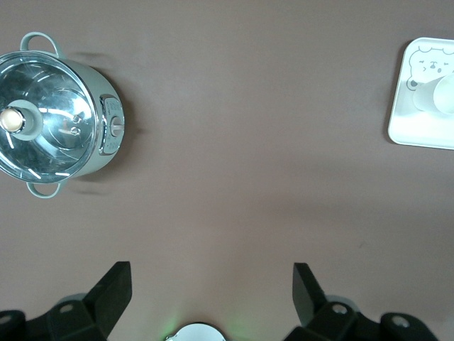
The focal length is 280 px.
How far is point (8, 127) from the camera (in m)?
0.449
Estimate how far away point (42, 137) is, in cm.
56.2
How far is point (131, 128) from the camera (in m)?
0.633
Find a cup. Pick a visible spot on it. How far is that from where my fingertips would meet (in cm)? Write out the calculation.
Where the fingertips would meet: pixel (211, 277), depth ≈ 16.4 cm
Cup: pixel (433, 96), depth ≈ 53.7 cm
Ahead = object depth - fingertip depth = 53.7 - 16.4 = 37.3 cm
Right of the fingertips ≈ 41.2 cm
Down from the fingertips ≈ -21.5 cm
Total distance = √(ahead² + right² + down²) = √(37.3² + 41.2² + (-21.5)²) = 59.6 cm
